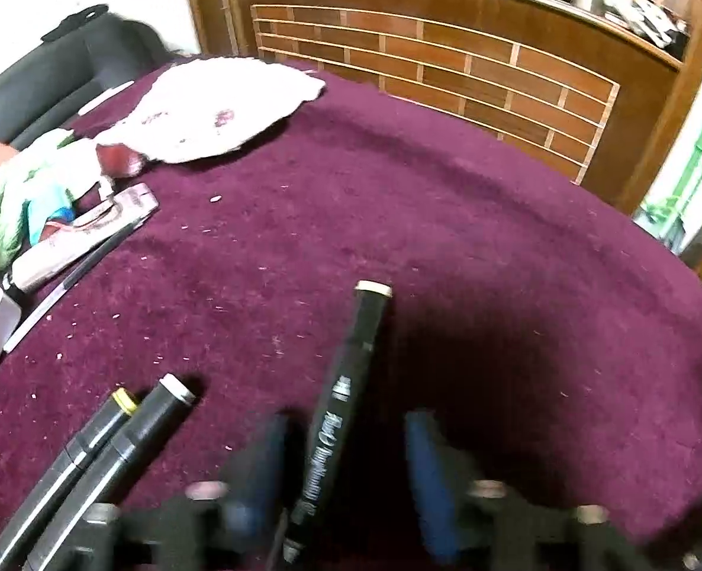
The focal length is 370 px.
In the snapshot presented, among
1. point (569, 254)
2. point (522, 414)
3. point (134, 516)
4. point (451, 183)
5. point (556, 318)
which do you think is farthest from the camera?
point (451, 183)

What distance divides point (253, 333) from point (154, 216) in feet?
0.352

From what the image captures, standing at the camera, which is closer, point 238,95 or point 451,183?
point 451,183

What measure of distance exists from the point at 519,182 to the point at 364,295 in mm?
127

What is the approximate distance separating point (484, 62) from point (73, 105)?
1.139 metres

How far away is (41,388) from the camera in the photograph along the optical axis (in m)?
0.126

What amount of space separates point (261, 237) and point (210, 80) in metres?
0.145

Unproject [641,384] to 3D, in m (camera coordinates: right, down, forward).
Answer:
(0.136, 0.040, 0.124)

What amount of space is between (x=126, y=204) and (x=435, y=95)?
70.4 centimetres

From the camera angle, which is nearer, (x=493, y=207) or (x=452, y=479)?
(x=452, y=479)

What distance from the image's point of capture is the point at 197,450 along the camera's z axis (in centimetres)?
11.4

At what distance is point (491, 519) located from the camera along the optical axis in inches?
2.53

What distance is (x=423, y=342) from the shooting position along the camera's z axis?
14.0 centimetres

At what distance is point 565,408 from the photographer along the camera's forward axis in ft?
0.396

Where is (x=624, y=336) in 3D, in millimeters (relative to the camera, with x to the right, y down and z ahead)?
(132, 20, 138)

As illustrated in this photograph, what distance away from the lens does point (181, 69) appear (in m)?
0.231

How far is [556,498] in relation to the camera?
0.101m

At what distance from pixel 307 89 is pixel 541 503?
0.927 feet

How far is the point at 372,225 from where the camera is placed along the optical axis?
0.176 metres

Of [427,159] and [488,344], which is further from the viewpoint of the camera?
[427,159]

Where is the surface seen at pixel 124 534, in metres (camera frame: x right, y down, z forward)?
(-0.050, 0.053, 0.054)

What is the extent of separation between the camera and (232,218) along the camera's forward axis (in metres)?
0.182

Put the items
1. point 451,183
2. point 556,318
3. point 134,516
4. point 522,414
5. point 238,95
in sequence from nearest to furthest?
point 134,516
point 522,414
point 556,318
point 451,183
point 238,95
